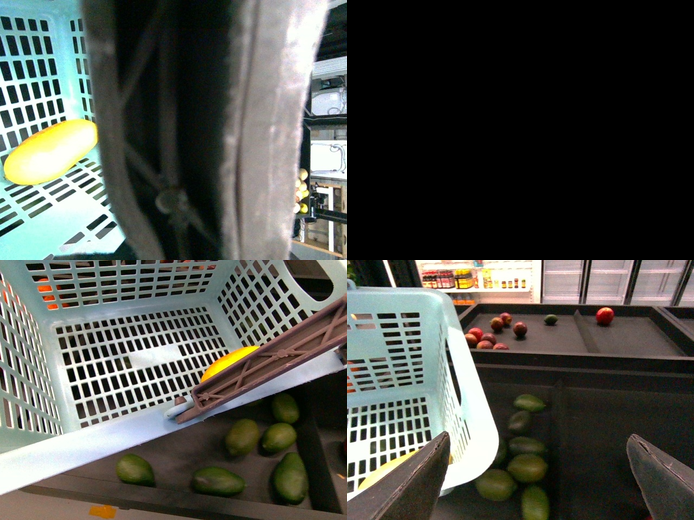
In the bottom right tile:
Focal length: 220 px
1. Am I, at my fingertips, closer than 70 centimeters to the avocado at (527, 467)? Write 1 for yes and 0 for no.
1
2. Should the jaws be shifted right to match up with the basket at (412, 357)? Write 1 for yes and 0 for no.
0
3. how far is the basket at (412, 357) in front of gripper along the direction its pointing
about 27.2 centimeters
